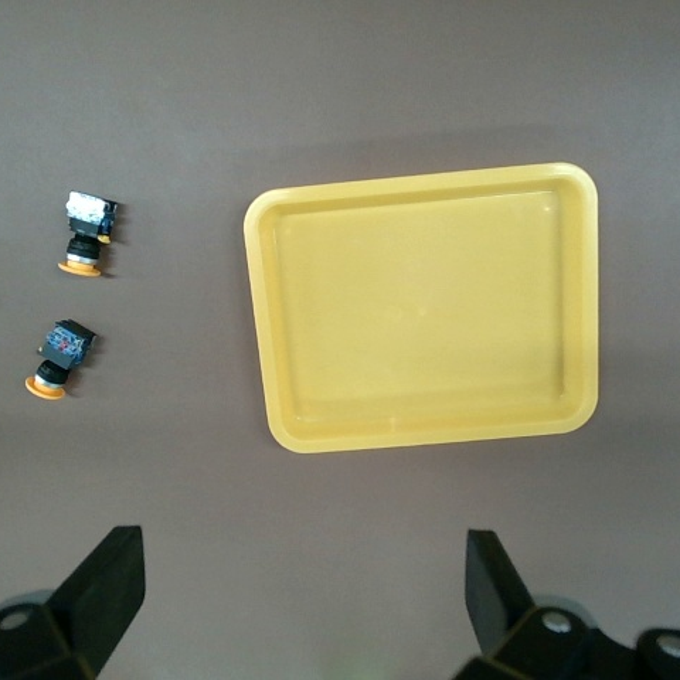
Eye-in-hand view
I'd like to know the width of the yellow tray near (422,303). 13.2 inches
Guess how far the yellow tray near (422,303) is from the lens. 22.0 inches
